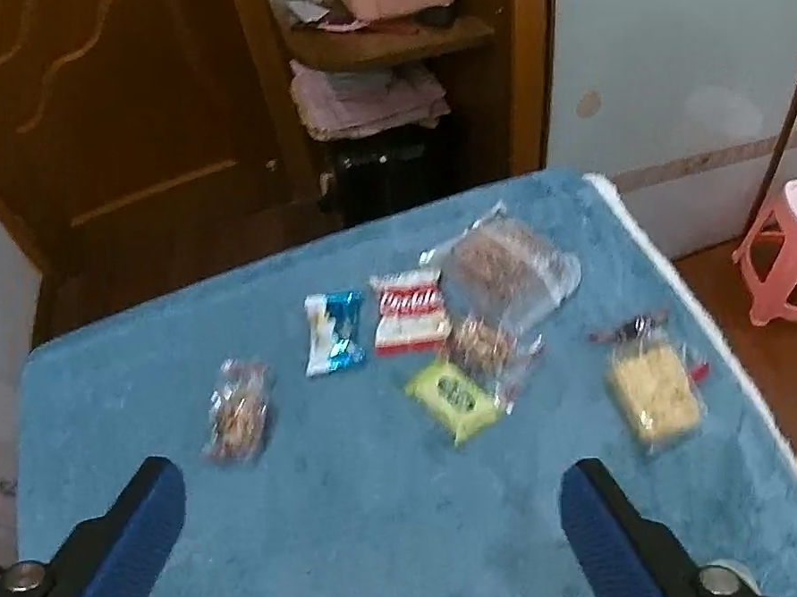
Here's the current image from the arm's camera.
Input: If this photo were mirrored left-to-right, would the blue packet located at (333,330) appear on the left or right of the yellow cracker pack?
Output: right
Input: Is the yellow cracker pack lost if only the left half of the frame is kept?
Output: yes
